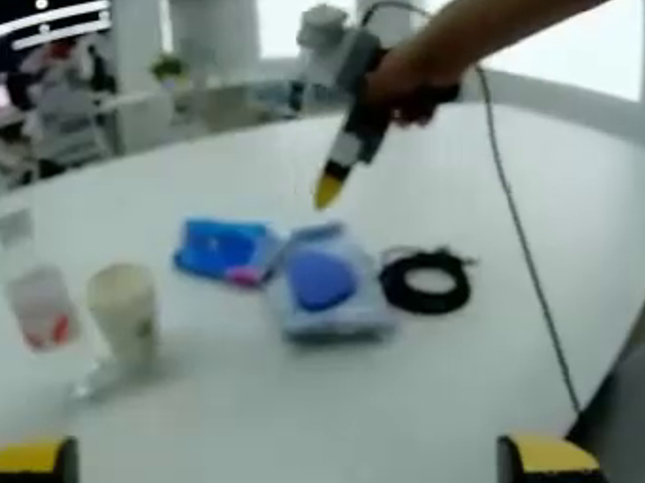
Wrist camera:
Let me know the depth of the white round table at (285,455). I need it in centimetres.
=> 25.7 cm
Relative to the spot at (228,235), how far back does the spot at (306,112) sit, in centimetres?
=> 206.4 cm
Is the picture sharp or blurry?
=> Blurry
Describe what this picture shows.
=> A person's hand holds a corded gripper-like device with a yellow tip over a white table with cups, blue and grey items and a coil of black cable.
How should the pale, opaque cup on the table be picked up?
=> Grip it gently around its sides and keep it upright in case there is something in it.
